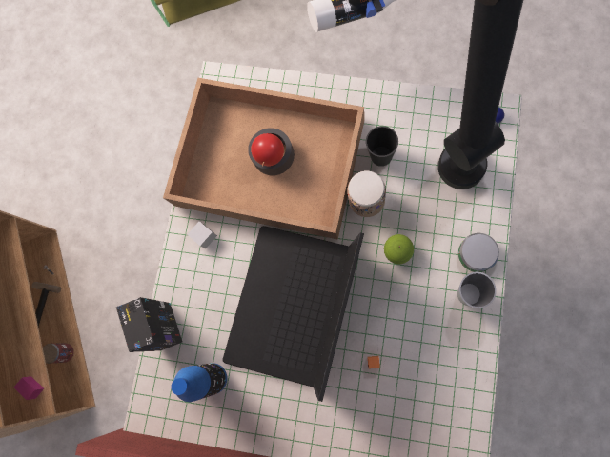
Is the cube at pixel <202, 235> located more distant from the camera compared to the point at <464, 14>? no
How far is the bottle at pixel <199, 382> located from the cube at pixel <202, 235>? 0.34 meters
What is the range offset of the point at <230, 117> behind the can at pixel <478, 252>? 0.17 meters
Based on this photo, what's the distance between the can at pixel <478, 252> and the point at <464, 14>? 1.53 meters
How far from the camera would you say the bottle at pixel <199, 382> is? 1.05 meters
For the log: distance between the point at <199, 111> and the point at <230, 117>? 0.07 meters
